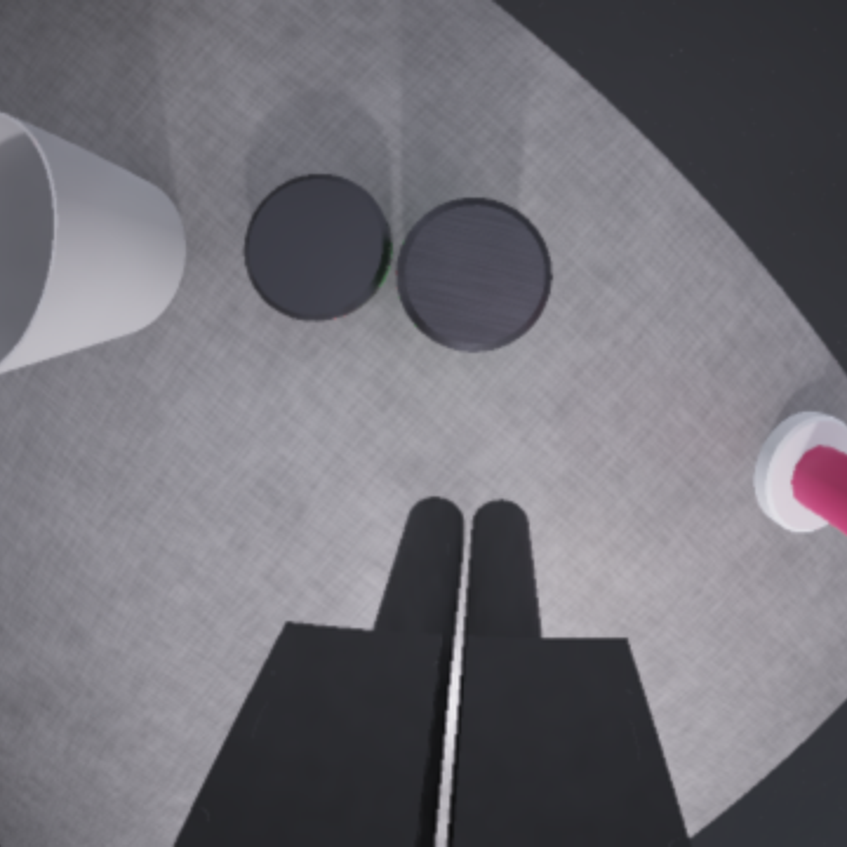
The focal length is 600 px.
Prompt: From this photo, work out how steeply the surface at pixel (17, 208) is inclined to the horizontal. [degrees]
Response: 87

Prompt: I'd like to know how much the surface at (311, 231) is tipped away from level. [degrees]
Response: 0

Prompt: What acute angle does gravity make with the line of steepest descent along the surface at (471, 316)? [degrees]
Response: 90

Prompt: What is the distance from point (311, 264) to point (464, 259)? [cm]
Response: 11.8

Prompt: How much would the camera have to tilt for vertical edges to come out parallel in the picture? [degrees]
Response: 78

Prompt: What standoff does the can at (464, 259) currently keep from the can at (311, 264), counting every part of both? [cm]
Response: 1.0

